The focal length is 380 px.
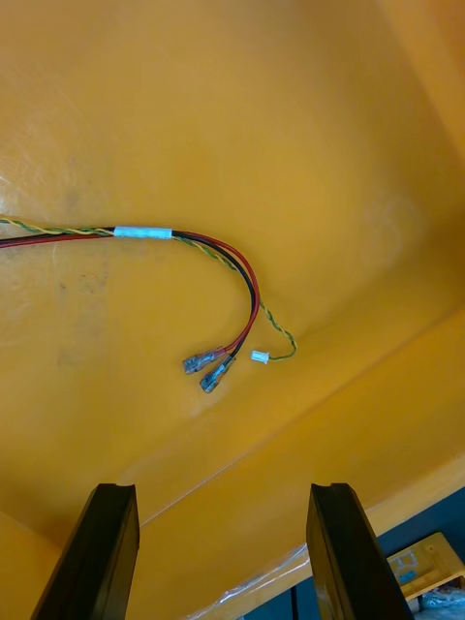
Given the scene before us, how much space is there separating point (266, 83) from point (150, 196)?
0.064m

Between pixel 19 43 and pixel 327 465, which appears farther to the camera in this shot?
pixel 327 465

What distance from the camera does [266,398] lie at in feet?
0.669

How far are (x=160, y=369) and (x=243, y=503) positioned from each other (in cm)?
8.4

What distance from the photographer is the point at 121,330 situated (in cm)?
18.2

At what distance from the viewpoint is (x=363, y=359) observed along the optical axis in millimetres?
200

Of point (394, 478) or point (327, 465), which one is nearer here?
point (394, 478)

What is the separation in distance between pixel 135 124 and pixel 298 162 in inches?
2.68

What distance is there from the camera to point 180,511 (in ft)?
0.725

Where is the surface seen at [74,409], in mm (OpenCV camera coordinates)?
(-78, 51, 197)

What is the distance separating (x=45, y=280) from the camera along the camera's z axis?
170mm

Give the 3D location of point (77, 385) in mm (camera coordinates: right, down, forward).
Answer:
(-73, 38, 191)

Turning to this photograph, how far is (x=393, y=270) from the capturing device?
18.2 centimetres

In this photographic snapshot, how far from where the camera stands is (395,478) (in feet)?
0.531

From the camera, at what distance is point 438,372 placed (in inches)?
7.07

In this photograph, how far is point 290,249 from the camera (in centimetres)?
17.4

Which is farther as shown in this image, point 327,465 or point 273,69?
point 327,465

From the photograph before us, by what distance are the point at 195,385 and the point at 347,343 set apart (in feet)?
0.265

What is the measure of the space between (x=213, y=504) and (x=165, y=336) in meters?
0.101

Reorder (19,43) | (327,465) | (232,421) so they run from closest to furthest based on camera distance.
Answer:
(19,43)
(327,465)
(232,421)

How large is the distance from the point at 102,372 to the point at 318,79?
161mm

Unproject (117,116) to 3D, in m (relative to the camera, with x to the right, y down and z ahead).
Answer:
(-0.042, -0.075, 0.148)

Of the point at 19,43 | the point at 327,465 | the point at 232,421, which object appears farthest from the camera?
the point at 232,421
